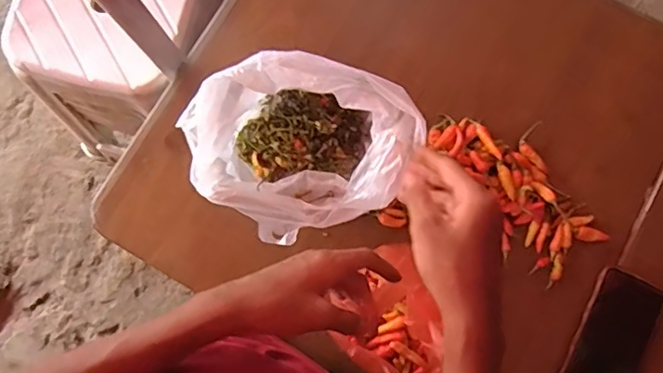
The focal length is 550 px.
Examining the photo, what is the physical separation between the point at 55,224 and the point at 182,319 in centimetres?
124.1

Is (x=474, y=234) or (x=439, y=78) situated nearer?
(x=474, y=234)

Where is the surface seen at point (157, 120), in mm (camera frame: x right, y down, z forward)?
(-233, -89, 738)

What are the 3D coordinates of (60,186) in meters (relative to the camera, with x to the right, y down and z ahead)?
(-0.729, 0.001, 1.486)

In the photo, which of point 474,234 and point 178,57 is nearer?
point 474,234

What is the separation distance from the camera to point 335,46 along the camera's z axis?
0.760 meters

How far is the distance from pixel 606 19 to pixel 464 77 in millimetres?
184

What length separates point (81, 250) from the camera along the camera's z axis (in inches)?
56.59

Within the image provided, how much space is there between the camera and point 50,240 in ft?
4.774

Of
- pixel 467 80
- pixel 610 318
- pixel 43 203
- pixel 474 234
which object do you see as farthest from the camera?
pixel 43 203

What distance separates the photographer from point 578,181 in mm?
701

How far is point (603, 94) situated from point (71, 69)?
78.7cm

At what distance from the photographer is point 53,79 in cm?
85.6

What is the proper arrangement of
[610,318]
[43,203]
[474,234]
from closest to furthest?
[474,234], [610,318], [43,203]

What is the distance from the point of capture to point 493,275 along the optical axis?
0.390m

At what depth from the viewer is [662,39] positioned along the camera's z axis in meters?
0.699

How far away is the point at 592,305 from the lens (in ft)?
2.158

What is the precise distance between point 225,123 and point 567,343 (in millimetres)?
478

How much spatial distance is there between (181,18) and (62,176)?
818 mm

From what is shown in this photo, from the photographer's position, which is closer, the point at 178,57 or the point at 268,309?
the point at 268,309

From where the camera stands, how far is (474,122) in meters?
0.705

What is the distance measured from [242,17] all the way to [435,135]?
0.311m

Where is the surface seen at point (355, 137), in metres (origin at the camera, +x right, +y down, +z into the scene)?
(0.031, -0.063, 0.711)
